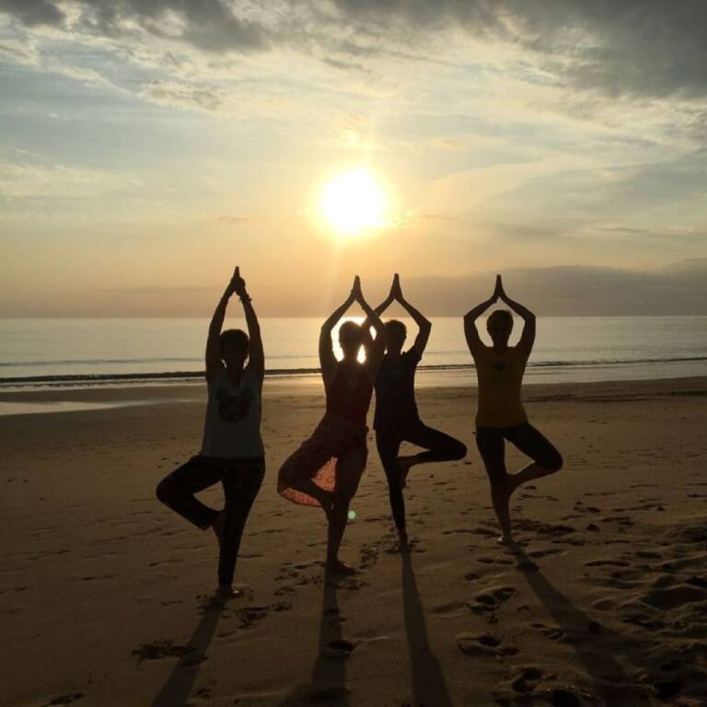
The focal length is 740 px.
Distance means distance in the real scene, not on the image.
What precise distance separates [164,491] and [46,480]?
6582 mm

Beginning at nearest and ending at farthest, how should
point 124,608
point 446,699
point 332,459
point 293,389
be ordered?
point 446,699 < point 124,608 < point 332,459 < point 293,389

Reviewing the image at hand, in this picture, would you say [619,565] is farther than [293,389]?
No

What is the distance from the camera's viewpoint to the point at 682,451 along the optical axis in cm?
1219

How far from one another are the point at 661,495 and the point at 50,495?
7.74 m

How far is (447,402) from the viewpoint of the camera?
26.5 meters

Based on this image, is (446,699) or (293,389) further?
(293,389)

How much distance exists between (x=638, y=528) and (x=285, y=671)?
4247mm

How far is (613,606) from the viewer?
201 inches

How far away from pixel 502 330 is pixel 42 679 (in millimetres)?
4553

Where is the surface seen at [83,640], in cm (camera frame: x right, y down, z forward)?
(-177, 188, 487)

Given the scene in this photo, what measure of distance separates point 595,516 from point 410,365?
102 inches

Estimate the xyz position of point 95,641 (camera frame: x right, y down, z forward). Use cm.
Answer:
(-168, 187, 484)

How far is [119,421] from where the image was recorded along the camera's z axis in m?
21.1

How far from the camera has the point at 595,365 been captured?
179 feet

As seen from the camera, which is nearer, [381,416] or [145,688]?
[145,688]

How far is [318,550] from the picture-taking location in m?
6.85

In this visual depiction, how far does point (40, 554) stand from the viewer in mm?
6941

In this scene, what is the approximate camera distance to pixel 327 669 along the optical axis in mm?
4285

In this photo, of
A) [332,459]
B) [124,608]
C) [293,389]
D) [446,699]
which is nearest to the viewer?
[446,699]

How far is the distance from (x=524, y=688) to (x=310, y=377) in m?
42.3

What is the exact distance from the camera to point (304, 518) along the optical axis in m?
8.19

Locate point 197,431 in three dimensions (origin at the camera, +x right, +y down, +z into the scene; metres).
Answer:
(-3.86, 1.92, 18.39)
